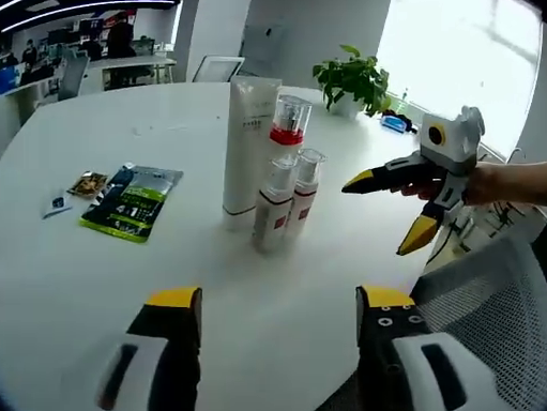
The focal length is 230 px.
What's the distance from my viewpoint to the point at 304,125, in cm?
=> About 25.0 centimetres.
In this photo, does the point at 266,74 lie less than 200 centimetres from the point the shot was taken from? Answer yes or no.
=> no
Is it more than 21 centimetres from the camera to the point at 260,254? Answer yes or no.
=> yes
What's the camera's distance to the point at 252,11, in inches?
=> Close to 105.7 inches.
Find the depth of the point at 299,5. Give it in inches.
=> It's about 86.2 inches away.
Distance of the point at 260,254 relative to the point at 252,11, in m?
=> 4.049 metres
